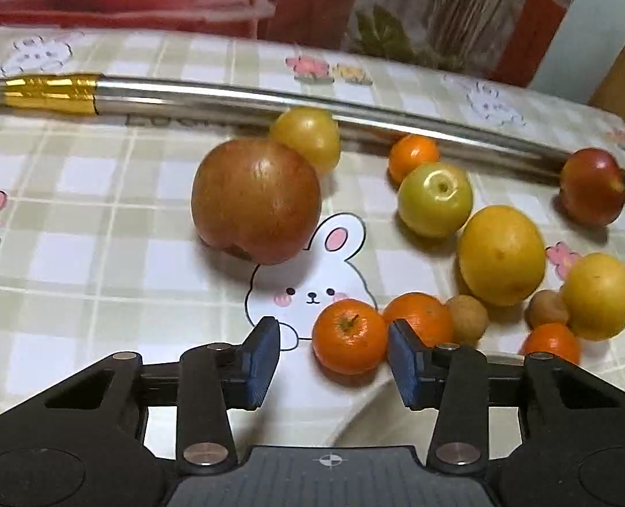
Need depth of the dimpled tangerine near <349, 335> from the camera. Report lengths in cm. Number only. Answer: 18.4
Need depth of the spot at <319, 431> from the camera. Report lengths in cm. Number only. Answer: 18.4
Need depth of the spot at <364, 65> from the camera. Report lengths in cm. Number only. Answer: 39.8
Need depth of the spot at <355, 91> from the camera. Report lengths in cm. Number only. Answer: 36.0
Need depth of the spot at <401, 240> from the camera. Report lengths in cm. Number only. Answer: 26.5
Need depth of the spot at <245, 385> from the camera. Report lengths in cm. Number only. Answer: 9.9
